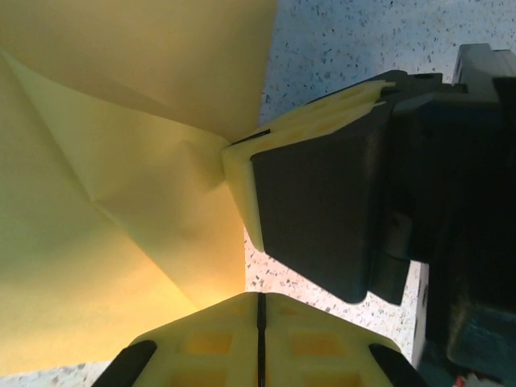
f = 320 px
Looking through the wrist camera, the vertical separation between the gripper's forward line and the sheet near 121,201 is 19 mm up.
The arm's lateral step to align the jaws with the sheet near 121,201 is 51 mm to the left.
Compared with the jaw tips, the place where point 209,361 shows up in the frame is lower.
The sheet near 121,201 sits 113 mm from the camera.
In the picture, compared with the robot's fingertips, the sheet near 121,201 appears higher.
